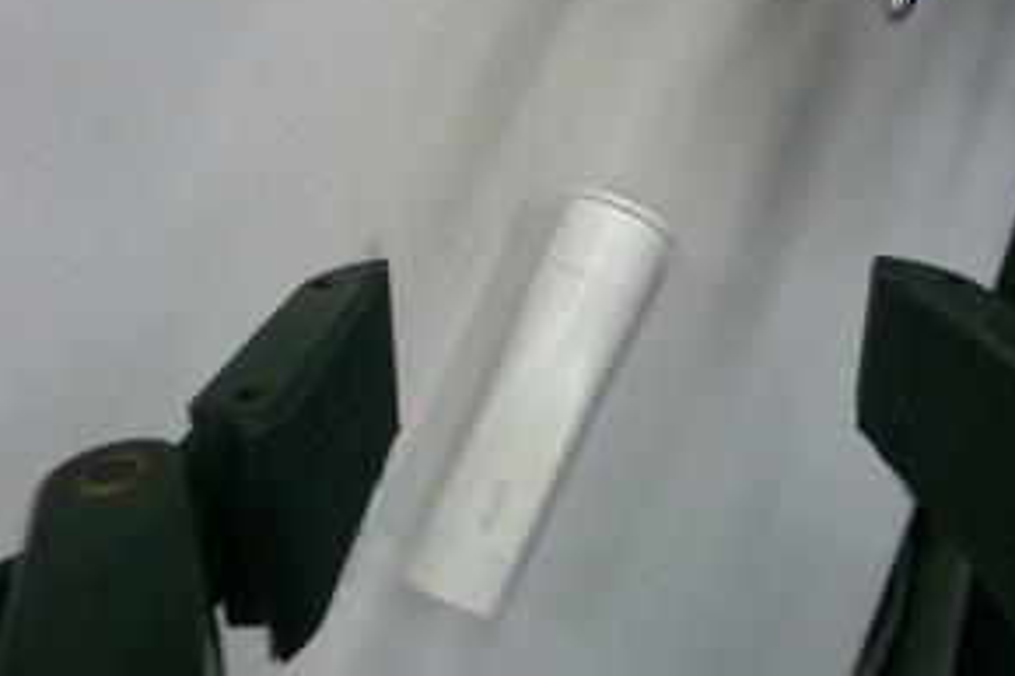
Q: Grasp planning: width of the smooth white plastic glue stick? Tell me briefly.
A: In reality, the smooth white plastic glue stick is 0.8 in wide.
Q: Roughly how long would you say the smooth white plastic glue stick is? Tell me briefly.
A: The real-world length of the smooth white plastic glue stick comes to approximately 3.4 in.
Q: Can you tell how far the smooth white plastic glue stick is from the camera? Tell me briefly.
A: The camera sees the smooth white plastic glue stick at a depth of 6.3 in.
